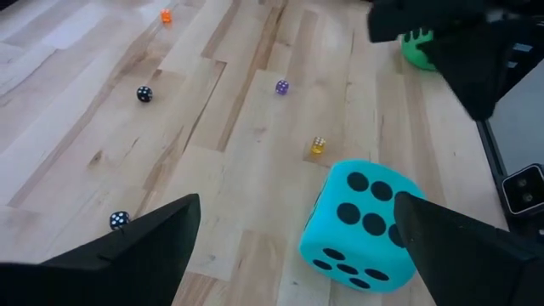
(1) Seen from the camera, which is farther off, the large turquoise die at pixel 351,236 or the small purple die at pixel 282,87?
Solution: The small purple die
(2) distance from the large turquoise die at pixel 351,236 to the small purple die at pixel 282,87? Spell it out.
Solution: Twenty-four centimetres
